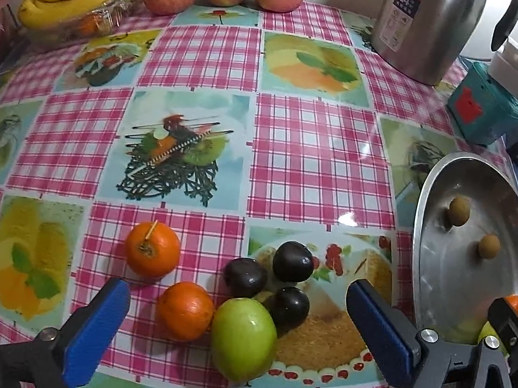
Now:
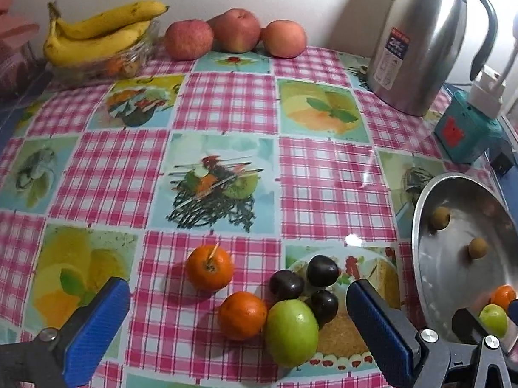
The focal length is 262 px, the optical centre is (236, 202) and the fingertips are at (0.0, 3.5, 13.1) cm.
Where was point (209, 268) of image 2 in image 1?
[145, 250]
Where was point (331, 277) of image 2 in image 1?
[303, 272]
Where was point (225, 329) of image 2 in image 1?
[161, 327]
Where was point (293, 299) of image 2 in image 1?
[247, 298]
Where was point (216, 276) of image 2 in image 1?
[153, 260]
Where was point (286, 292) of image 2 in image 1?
[240, 287]
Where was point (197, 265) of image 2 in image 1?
[132, 246]
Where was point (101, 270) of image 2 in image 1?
[49, 246]
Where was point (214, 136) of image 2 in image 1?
[181, 92]
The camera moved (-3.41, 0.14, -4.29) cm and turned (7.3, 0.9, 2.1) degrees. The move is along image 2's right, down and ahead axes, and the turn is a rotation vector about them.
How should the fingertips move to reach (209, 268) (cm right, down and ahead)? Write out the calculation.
Match in image 1: (145, 250)
Lens distortion: small
With the camera's turn undone = (145, 250) rotated by (-7.3, -0.9, -2.1) degrees = (140, 289)
Shift in x = 140 - 209 = -69 px
Pixels from centre = 140 - 236 = -96 px
Depth = (focal length × move right - pixels from centre × move ahead) / shift = (262 × (-3.41) - (-96) × (-4.29)) / (-69) = (-893.42 - 411.84) / (-69) = -1305.26 / (-69) = 18.9 cm
Right of the camera = (x - centre x) × depth / focal length = (209 - 236) × 18.9 / 262 = -1.9 cm
Down from the camera = (y - centre y) × depth / focal length = (268 - 202) × 18.9 / 262 = 4.8 cm
Offset = (right, down, depth) - fingertips = (-1.9, 4.8, 18.9) - (0.0, 3.5, 13.1) = (-1.9, 1.3, 5.8) cm
Is that point where the fingertips would close? no
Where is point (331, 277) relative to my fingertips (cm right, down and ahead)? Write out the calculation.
Match in image 1: (303, 272)
Lens distortion: too large to triangulate
Depth ≈ 18.9 cm
Right of the camera ≈ 7.4 cm
Down from the camera ≈ 5.9 cm
Offset = (right, down, depth) - fingertips = (7.4, 5.9, 18.9) - (0.0, 3.5, 13.1) = (7.4, 2.4, 5.8) cm
Is that point where the fingertips would close? no
